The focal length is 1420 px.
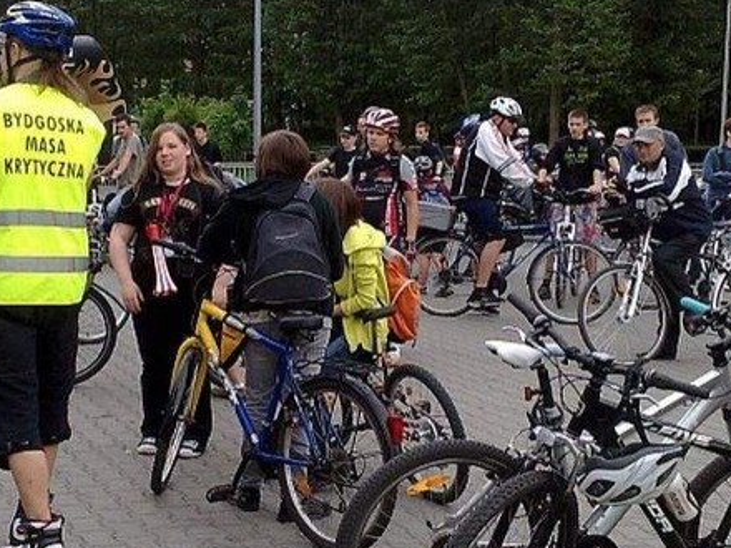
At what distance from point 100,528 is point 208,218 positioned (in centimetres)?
172

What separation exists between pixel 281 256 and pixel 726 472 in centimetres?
204

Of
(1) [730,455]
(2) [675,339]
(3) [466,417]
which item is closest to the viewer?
(1) [730,455]

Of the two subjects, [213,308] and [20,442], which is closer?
[20,442]

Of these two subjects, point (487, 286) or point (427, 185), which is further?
point (427, 185)

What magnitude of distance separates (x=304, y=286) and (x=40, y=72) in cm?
148

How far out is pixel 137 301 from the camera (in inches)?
257

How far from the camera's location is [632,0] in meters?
42.2

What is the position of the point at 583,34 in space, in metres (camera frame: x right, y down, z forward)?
(6.11, -6.71, 40.09)

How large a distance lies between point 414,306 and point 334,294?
0.48m

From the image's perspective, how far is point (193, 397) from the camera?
6.23 m

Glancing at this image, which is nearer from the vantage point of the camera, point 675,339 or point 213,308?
point 213,308

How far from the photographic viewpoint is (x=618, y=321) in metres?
10.3

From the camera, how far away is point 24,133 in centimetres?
463

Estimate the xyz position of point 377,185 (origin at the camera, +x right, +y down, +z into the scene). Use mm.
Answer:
(102, -733, 11753)

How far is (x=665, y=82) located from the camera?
43.1 m

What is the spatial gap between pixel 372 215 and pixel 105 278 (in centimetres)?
256

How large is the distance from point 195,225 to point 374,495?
2987mm

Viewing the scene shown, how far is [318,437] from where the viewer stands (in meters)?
5.55

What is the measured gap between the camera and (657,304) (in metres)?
10.2

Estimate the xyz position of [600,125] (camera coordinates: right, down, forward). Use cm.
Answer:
(710, -449, 4322)

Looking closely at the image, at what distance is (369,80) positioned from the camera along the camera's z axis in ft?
162

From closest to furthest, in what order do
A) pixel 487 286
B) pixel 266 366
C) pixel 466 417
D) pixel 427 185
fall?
pixel 266 366 → pixel 466 417 → pixel 487 286 → pixel 427 185
